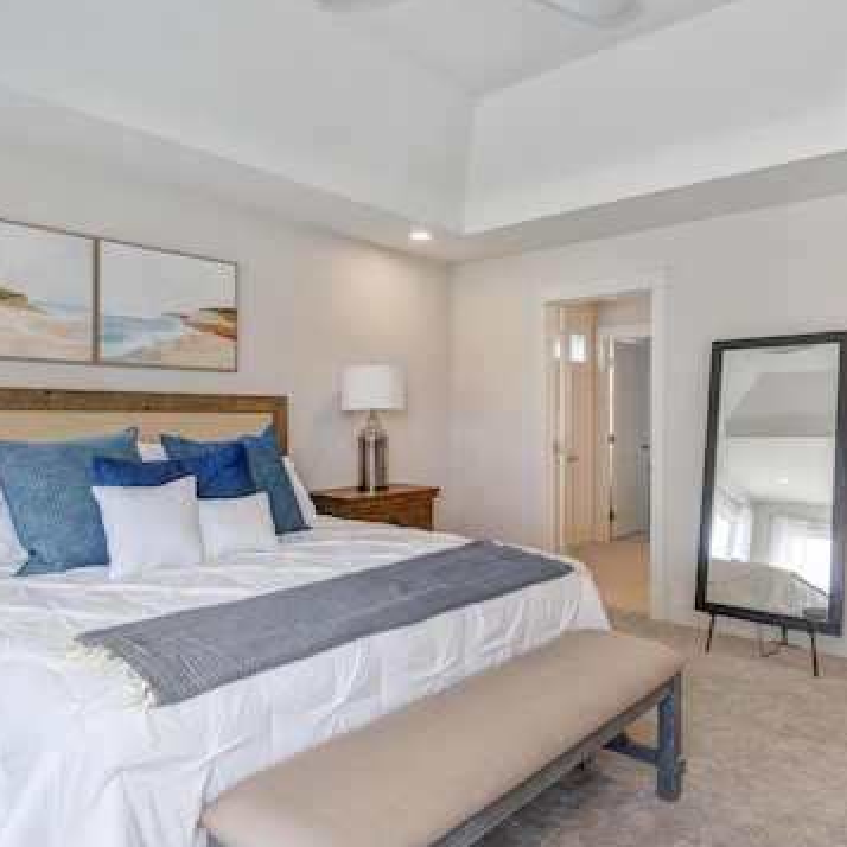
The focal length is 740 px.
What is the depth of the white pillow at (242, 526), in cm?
287.5
